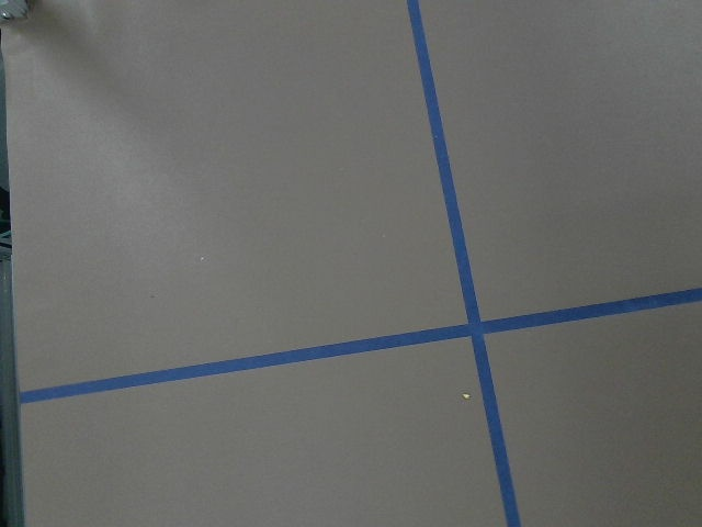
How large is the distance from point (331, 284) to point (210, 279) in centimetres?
10.7

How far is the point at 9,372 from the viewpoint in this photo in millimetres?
456

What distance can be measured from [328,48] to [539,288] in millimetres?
279

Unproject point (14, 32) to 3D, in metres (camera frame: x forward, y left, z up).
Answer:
(0.507, 0.337, 0.234)

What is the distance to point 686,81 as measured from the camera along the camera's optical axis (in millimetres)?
419

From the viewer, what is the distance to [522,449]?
0.393 metres

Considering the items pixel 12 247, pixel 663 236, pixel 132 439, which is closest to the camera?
pixel 663 236

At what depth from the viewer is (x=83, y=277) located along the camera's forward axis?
45.9 cm

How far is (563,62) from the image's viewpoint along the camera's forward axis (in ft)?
1.423

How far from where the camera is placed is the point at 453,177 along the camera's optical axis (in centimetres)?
43.1

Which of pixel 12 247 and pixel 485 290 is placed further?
pixel 12 247

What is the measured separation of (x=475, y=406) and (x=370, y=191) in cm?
19.6

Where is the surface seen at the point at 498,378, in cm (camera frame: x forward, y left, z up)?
(40.3, -11.6, -8.8)

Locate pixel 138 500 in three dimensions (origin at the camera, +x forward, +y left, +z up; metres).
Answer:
(0.425, 0.177, -0.195)

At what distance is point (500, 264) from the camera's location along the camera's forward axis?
41.6 cm

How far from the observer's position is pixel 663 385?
1.270ft

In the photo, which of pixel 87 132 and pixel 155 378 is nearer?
pixel 155 378

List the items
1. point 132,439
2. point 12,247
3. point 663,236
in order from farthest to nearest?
point 12,247
point 132,439
point 663,236

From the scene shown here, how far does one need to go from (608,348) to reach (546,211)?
118mm

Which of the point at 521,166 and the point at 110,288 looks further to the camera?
the point at 110,288

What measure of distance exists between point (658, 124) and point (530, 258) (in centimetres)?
15.3

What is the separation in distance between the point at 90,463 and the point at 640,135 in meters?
0.535

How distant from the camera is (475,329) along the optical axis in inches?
16.16
